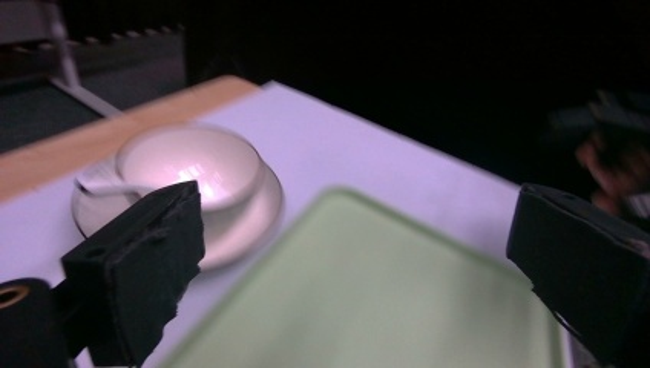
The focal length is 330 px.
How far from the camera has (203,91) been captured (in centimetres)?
57.7

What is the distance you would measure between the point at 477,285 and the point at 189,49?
4.574ft

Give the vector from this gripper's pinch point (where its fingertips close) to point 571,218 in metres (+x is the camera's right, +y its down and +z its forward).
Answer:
(0.046, 0.000, -0.039)

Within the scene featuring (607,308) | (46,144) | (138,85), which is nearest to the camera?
(607,308)

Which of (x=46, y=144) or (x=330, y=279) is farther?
(x=46, y=144)

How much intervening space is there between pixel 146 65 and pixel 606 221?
221.2 centimetres

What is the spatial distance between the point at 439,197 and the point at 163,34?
8.169 feet

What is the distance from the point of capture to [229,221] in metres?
0.270

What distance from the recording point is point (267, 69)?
4.166 ft

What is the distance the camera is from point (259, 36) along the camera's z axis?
4.113 ft

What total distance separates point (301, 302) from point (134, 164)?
17.8 centimetres

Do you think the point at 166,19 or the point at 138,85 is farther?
the point at 166,19

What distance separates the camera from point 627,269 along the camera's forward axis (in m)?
0.062

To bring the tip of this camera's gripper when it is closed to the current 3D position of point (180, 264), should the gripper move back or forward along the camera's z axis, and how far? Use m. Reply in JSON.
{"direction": "back", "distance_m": 0.033}

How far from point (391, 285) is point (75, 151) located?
0.393 m

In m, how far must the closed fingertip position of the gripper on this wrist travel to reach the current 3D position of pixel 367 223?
0.265

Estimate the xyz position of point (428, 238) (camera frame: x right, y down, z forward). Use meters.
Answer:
(0.116, 0.061, 0.374)

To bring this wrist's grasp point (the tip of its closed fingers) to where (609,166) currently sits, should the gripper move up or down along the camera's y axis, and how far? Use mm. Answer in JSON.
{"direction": "up", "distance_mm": 23}

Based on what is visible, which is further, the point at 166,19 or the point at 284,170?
the point at 166,19

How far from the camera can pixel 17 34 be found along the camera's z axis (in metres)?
1.347

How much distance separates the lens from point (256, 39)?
4.175 feet

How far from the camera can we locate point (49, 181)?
1.150 feet

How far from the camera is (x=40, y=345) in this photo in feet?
0.152

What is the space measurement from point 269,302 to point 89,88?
178.3cm

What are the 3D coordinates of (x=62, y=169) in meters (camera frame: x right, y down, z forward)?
(-0.293, -0.017, 0.367)

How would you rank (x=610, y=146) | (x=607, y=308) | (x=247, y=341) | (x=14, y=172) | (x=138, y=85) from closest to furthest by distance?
(x=607, y=308) < (x=247, y=341) < (x=610, y=146) < (x=14, y=172) < (x=138, y=85)

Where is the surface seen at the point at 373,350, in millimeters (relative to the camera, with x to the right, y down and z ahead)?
(38, 131, 261)
